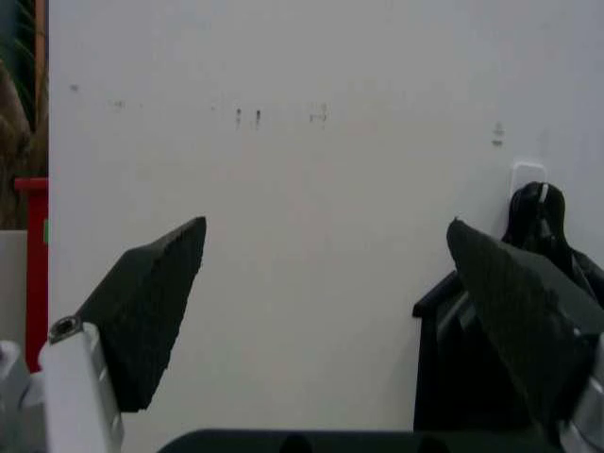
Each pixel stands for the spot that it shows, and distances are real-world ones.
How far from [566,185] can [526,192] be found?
0.084 m

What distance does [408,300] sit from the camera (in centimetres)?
48.0

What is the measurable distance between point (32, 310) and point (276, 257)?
0.475m

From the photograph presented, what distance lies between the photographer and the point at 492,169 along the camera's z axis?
1.535 ft

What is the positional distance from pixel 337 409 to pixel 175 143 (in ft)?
1.333

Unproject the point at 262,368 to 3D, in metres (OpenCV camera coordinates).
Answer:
(-0.059, 0.170, 0.488)

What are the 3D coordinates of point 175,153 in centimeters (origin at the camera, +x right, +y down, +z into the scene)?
(-19.3, -8.6, 46.9)

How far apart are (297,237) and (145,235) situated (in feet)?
0.783

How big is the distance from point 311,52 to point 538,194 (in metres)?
0.366

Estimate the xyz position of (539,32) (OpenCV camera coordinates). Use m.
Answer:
(0.363, -0.221, 0.457)

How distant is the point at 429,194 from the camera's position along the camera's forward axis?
471mm

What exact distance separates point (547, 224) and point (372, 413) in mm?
335

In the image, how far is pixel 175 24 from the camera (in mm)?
459

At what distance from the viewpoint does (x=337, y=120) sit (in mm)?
467

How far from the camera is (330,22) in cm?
45.9

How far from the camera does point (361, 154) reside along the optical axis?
1.538 feet

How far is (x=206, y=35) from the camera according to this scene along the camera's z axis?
460mm

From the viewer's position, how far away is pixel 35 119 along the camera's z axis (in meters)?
0.822
